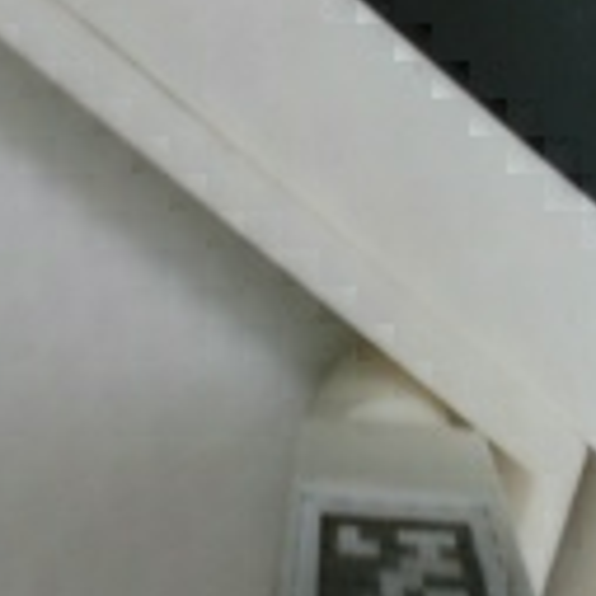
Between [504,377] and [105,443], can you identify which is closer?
[504,377]

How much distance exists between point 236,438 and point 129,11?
5.3 centimetres

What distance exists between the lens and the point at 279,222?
11.7 cm

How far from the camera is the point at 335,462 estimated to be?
111 mm

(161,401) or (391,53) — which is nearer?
(391,53)

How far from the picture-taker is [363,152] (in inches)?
4.53

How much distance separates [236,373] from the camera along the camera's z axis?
0.478 feet

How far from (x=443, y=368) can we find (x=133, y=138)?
0.173 feet

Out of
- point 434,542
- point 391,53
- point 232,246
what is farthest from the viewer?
point 232,246

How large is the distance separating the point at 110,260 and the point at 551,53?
88 millimetres

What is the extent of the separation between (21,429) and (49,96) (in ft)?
0.122

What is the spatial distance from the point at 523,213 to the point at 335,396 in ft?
0.131

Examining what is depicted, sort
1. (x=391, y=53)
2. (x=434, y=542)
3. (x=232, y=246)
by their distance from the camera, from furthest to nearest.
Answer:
(x=232, y=246), (x=391, y=53), (x=434, y=542)

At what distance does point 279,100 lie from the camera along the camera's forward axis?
0.115 metres

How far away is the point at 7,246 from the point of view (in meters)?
0.147

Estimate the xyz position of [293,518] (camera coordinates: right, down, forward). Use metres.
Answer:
(-0.001, 0.016, 0.097)

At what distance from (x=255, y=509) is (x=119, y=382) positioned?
30 mm

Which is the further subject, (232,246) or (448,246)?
(232,246)

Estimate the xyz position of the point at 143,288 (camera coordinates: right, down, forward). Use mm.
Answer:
(-29, -1, 145)

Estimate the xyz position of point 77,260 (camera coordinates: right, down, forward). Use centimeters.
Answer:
(-4.2, -0.4, 14.6)

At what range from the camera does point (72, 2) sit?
11.5 cm

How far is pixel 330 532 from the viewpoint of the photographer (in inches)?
3.73

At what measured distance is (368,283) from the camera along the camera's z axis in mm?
117
